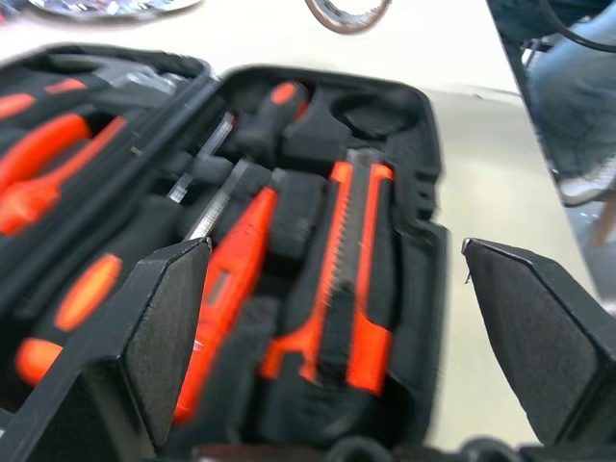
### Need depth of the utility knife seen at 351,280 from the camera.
Roughly 14.5 centimetres from the viewpoint.

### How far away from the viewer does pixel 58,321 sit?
It's about 12.5 centimetres away.

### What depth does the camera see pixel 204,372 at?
Depth: 11.9 centimetres.

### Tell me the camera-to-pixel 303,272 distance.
It's roughly 15.1 centimetres from the lens.

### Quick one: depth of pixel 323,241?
Close to 16.2 centimetres.

